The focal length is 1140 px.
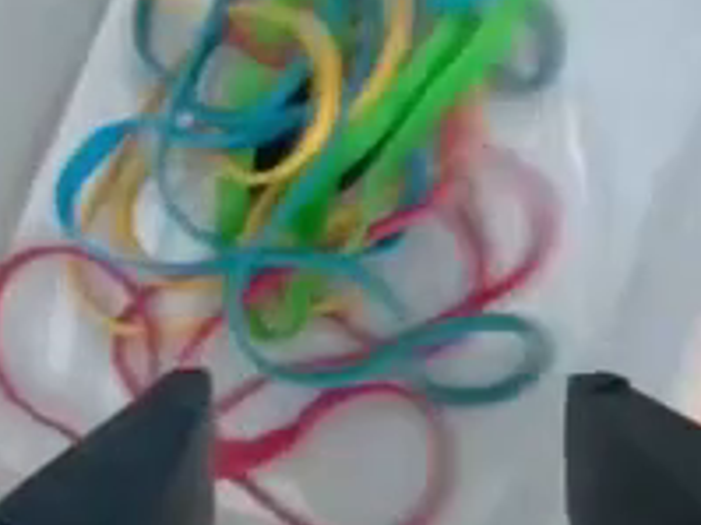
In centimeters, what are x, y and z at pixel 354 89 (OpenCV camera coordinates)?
(0.0, -3.2, 21.4)

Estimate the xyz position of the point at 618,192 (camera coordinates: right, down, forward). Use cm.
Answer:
(5.5, -1.5, 24.0)

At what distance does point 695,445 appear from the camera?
0.298ft

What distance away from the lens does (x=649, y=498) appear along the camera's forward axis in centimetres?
9.4

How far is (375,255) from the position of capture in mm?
231

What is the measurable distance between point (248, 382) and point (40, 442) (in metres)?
0.046

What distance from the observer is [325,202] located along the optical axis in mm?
220

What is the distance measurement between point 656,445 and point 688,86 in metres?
0.163

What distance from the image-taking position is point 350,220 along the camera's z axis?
0.222 metres

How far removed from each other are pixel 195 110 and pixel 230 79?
0.038 ft

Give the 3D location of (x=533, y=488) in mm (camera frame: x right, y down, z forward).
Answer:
(37, 46, 239)

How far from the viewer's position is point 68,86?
0.785 ft

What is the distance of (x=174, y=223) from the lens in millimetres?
238

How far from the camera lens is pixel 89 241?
240 millimetres

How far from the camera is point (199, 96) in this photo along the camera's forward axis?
229mm

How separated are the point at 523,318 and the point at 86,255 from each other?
0.302ft

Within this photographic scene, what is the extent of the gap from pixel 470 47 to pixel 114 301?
91 mm
